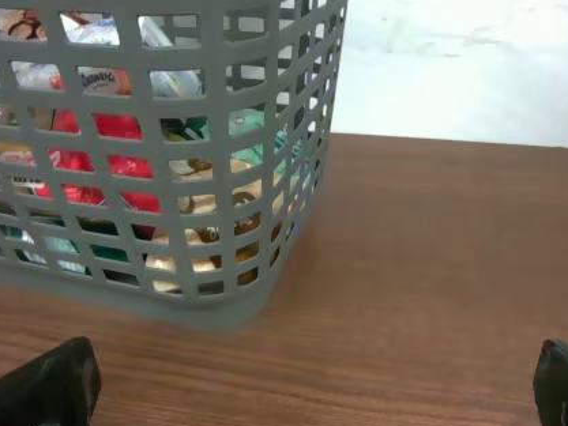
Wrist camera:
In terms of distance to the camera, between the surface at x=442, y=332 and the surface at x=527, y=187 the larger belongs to the surface at x=527, y=187.
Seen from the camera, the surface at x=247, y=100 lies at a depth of 8 inches.
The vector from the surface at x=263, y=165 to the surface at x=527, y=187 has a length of 15 inches.
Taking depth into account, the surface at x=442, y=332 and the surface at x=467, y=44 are 15 inches apart.
